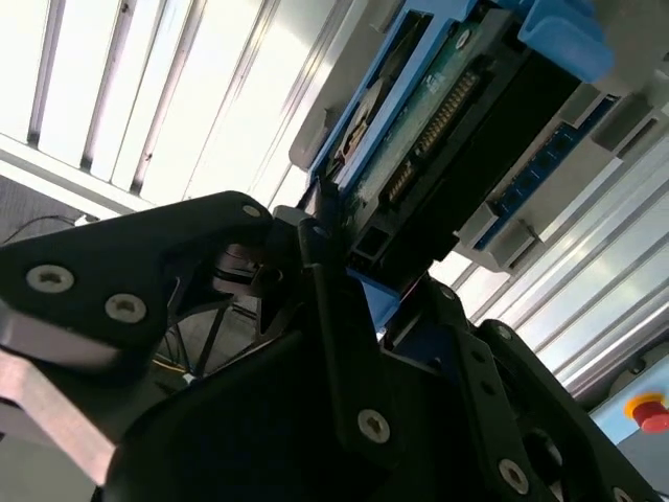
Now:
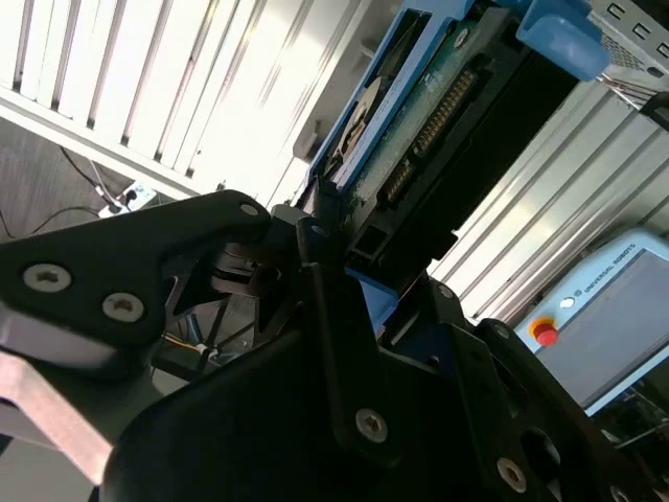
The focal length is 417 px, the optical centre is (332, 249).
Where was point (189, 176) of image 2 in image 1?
[136, 193]
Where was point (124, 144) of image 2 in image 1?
[34, 147]
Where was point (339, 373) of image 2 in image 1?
on the gripper
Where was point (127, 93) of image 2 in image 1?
[26, 66]
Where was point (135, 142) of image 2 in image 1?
[49, 144]
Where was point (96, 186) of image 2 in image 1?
hidden
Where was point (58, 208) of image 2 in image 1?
[29, 217]
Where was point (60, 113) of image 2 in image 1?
out of view
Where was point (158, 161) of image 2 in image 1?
[87, 172]
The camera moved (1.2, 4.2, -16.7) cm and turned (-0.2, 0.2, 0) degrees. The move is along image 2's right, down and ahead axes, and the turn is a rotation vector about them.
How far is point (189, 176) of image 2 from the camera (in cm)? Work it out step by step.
Match in image 1: (136, 193)
Lens distortion: small
With the camera's turn undone = (136, 193) rotated by (0.2, -0.2, 0) degrees = (134, 191)
Parallax in x = 134 − 189 = -55 px
Pixels from centre = 134 − 332 = -198 px
Depth = (focal length × move right − pixels from centre × move ahead) / parallax = (417 × 1.2 − (-198) × (-16.7)) / (-55) = (500.4 − 3306.6) / (-55) = -2806.2 / (-55) = 51.0 cm
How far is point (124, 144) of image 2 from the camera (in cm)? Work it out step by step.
Match in image 1: (34, 147)
Lens distortion: small
With the camera's turn undone = (34, 147) rotated by (0.2, -0.2, 0) degrees = (32, 145)
Parallax in x = 32 − 124 = -92 px
Pixels from centre = 32 − 332 = -300 px
Depth = (focal length × move right − pixels from centre × move ahead) / parallax = (417 × 1.2 − (-300) × (-16.7)) / (-92) = (500.4 − 5010) / (-92) = -4509.6 / (-92) = 49.0 cm
